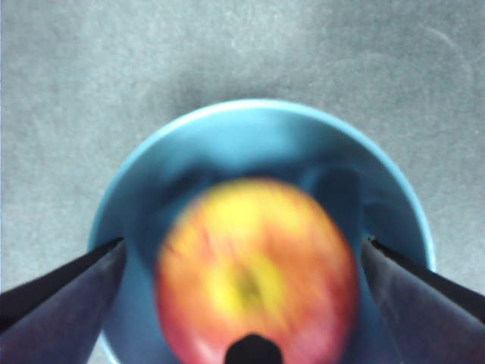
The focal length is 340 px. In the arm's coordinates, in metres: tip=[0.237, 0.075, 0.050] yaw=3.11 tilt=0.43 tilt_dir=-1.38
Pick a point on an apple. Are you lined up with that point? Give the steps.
Apple: at (256, 272)
Spot straight below the gripper: (248, 247)
Offset right in the image ≈ 0.005 m
Offset up in the image ≈ -0.005 m
Image right, in the arm's axes = (cos(yaw), sin(yaw)) = (cos(3.11), sin(3.11)) = (-1.000, 0.032)
Image up, in the arm's axes = (-sin(yaw), cos(yaw)) = (-0.032, -1.000)
Move = offset right · image right + offset up · image up = 0.005 · (-1.000, 0.032) + (-0.005) · (-0.032, -1.000) = (-0.005, 0.005) m
Goal = tip + move = (0.237, 0.075) + (-0.005, 0.005) = (0.232, 0.080) m
Length of the move = √((-0.005)² + 0.005²) = 0.007 m
Lined up (within 0.02 m)? 0.007 < 0.02, so yes
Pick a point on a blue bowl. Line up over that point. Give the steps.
Blue bowl: at (249, 133)
Spot straight below the gripper: (248, 247)
Offset right in the image ≈ 0.000 m
Offset up in the image ≈ 0.045 m
Image right, in the arm's axes = (cos(yaw), sin(yaw)) = (cos(3.11), sin(3.11)) = (-1.000, 0.032)
Image up, in the arm's axes = (-sin(yaw), cos(yaw)) = (-0.032, -1.000)
Move = offset right · image right + offset up · image up = 0.000 · (-1.000, 0.032) + 0.045 · (-0.032, -1.000) = (-0.001, -0.045) m
Goal = tip + move = (0.237, 0.075) + (-0.001, -0.045) = (0.236, 0.030) m
Length of the move = √((-0.001)² + (-0.045)²) = 0.045 m
Already lined up (within 0.02 m)? 0.045 ≥ 0.02, so no
